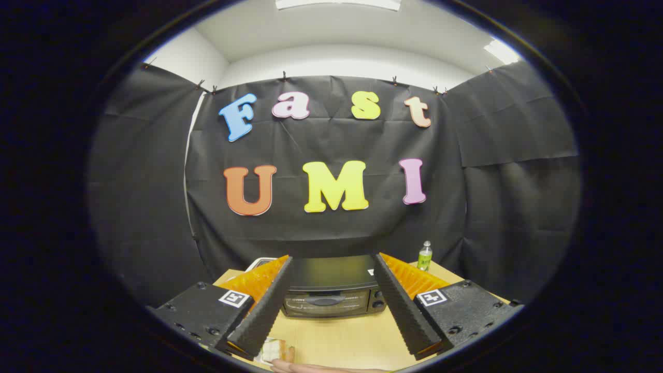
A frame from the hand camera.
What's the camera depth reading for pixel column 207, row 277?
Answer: 67.4 cm.
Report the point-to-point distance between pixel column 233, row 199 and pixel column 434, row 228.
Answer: 112.5 cm.
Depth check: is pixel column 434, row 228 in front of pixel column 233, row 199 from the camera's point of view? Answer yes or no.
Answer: No.
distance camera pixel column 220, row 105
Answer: 75.3 cm.
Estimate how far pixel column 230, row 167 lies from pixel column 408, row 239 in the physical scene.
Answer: 106.4 cm.
